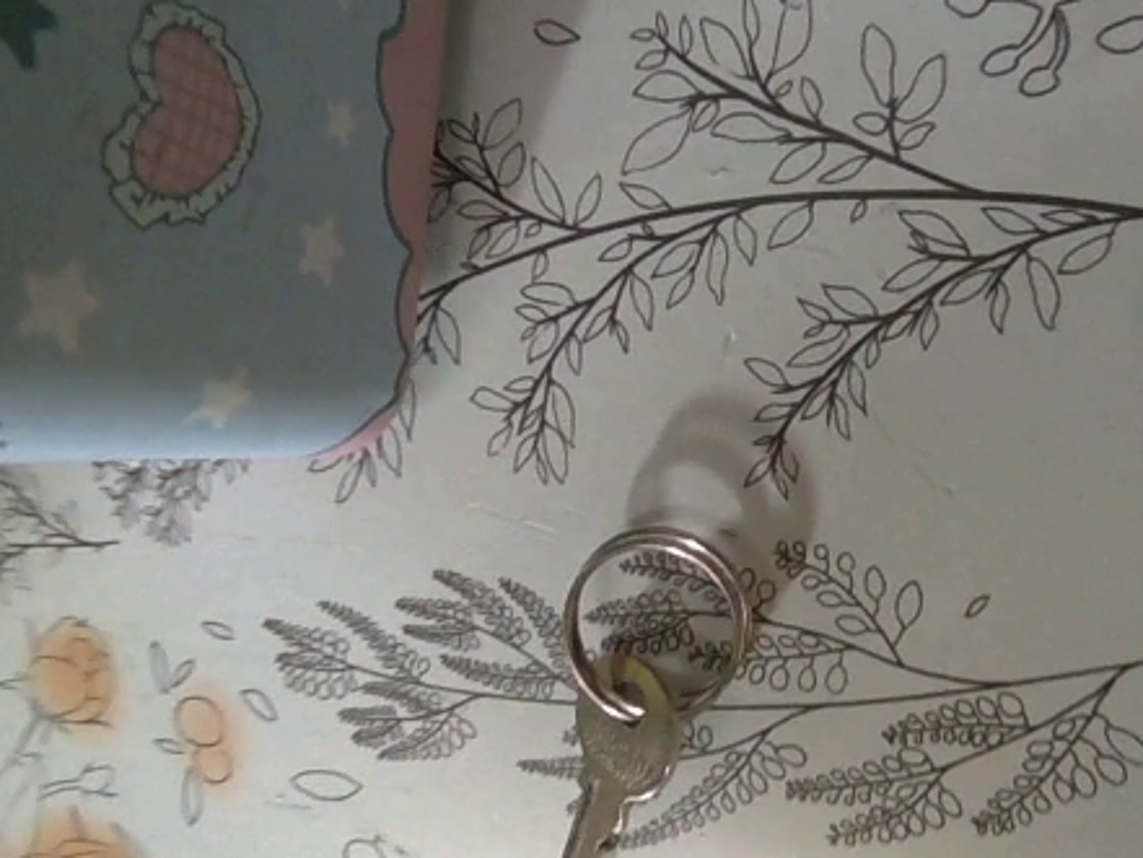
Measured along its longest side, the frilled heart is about 18 mm.
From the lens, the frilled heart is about 81 mm away.
